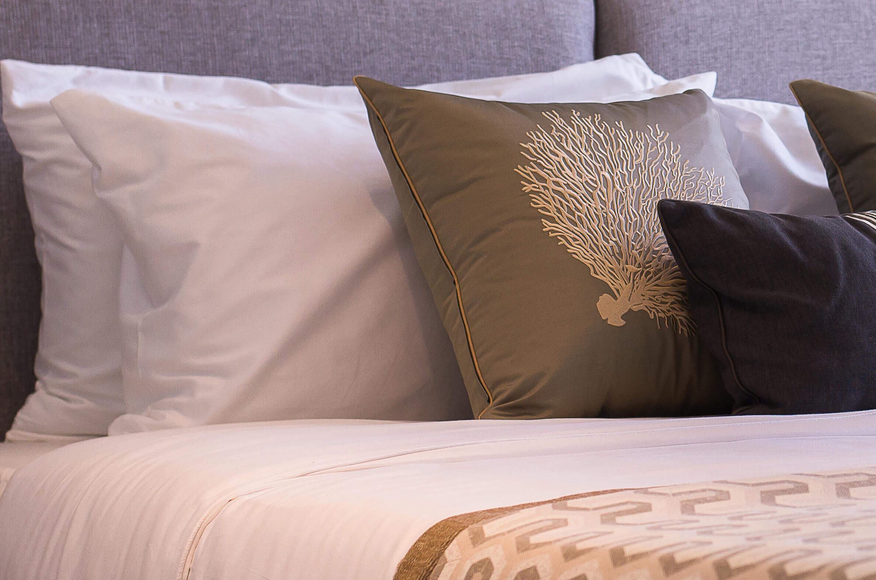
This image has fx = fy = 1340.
the decorative cushion at (559, 245) width (meters) = 0.57
the white pillow at (262, 264) width across (meters) = 0.66
the decorative cushion at (559, 245) depth (from camera) (meters) = 1.62
the white pillow at (262, 264) ↔ the decorative cushion at (559, 245) distance (meters) = 0.37
